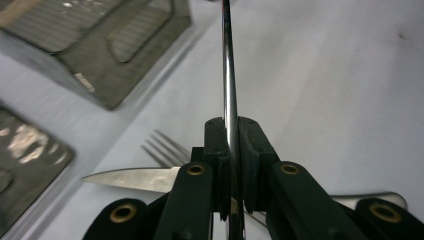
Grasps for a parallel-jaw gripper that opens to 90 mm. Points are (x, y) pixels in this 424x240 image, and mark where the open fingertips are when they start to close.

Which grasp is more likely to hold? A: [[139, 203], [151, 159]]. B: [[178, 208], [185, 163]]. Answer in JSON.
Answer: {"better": "A", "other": "slips"}

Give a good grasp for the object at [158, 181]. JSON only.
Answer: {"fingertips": [[128, 205], [137, 157]]}

